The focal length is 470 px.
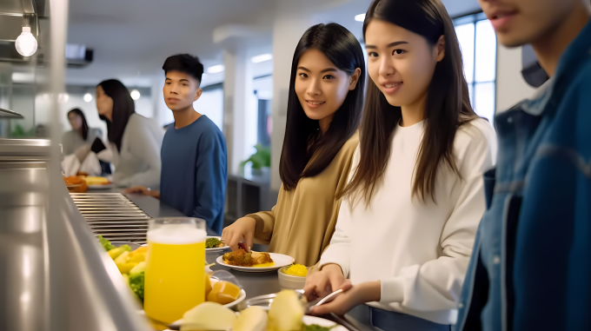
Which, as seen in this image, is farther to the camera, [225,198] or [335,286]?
[225,198]

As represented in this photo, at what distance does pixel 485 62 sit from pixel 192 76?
1.73 m

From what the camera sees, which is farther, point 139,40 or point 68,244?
point 139,40

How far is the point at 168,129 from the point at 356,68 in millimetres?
791

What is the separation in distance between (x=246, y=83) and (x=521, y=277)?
55.7 inches

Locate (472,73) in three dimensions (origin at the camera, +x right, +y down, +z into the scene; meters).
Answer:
(0.55, -0.29, 1.46)

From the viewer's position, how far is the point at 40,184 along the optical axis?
2156mm

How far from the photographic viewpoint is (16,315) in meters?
1.16

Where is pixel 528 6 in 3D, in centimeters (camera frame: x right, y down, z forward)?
(25, -17, 51)

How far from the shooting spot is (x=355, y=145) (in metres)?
1.45

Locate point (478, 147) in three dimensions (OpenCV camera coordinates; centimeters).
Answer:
(36, -4, 92)

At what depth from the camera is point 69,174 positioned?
7.97ft

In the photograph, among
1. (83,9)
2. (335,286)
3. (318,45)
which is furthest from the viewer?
(83,9)

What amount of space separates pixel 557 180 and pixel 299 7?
1.40m

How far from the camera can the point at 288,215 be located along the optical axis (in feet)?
4.97

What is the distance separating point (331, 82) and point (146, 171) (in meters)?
0.98

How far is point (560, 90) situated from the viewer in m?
0.47

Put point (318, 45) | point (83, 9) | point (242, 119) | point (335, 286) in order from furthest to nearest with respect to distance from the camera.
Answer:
point (83, 9) > point (242, 119) > point (318, 45) > point (335, 286)

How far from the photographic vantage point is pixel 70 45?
2.24 meters

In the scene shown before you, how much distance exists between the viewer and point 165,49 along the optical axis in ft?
6.08

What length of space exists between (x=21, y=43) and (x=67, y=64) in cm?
68

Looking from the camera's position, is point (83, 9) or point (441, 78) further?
point (83, 9)

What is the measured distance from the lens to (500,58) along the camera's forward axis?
0.69 meters
